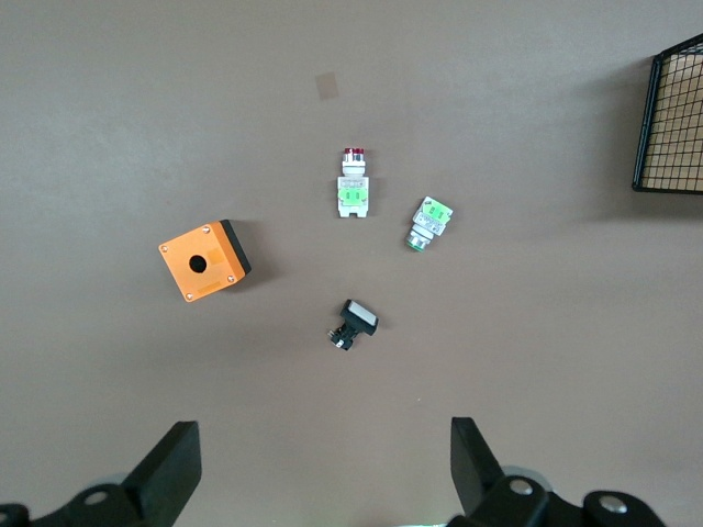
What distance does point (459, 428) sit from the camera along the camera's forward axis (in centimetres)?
14.0

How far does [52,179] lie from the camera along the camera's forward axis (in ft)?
1.82

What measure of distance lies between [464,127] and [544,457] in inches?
18.80

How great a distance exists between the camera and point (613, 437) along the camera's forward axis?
0.60m

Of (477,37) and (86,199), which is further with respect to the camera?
(86,199)

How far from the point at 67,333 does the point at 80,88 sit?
33.4 centimetres

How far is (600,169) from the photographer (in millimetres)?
522

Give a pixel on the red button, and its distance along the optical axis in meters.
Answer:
(353,186), 0.513 meters

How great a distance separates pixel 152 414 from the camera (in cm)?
62.6

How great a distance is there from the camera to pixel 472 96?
510 millimetres

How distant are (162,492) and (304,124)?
472 mm

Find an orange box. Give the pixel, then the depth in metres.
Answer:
(203, 261), 0.515 metres

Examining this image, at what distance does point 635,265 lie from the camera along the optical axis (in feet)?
1.79

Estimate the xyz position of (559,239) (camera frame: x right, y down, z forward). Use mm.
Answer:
(262, -36, 543)

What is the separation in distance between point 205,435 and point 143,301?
0.719ft

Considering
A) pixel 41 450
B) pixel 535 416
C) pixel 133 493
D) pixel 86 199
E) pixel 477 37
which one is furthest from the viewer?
pixel 41 450

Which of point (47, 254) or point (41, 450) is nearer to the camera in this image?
point (47, 254)

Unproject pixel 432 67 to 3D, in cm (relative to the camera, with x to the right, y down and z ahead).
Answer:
(9.2, -23.9, 50.5)

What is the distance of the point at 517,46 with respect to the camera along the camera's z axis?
0.50 meters

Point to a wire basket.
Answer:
(670, 121)
